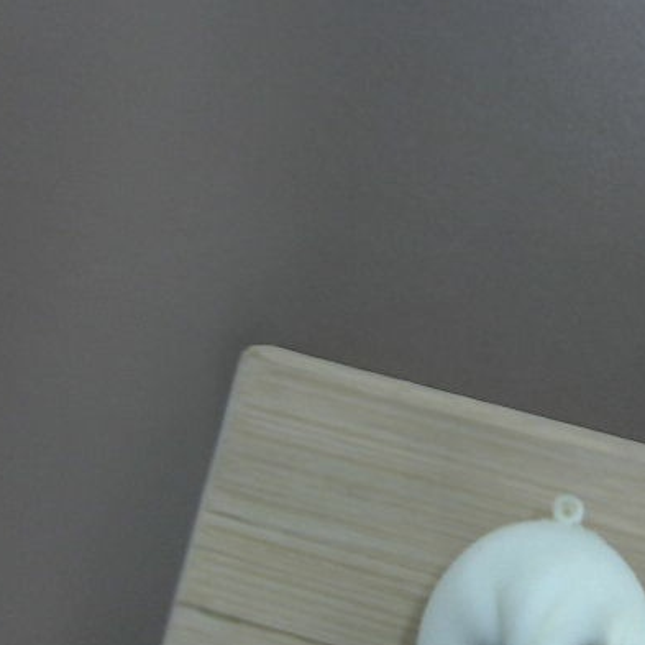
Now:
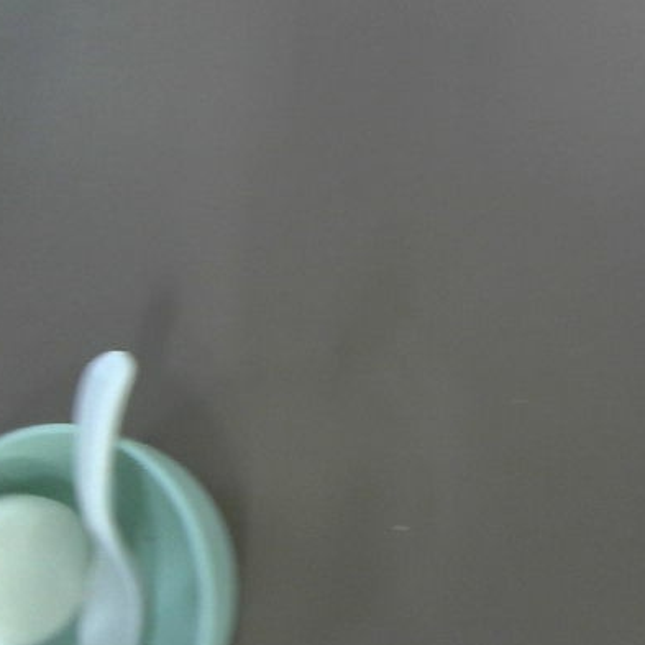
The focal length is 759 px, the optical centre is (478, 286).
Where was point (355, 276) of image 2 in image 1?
out of view
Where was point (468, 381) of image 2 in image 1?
out of view
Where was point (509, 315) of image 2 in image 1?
out of view
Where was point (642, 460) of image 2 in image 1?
out of view
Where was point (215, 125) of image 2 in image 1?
out of view
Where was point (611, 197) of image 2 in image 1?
[16, 100]
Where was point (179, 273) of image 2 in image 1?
out of view
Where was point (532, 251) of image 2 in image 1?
out of view
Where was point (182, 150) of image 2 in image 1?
out of view
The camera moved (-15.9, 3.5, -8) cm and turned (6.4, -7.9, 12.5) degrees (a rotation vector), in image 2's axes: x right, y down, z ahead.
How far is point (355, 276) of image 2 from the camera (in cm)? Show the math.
Match in image 1: out of view, so can't triangulate
Depth by eye ≈ 32.6 cm
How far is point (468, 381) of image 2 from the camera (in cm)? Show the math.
Match in image 1: out of view, so can't triangulate
Depth by eye ≈ 31.0 cm
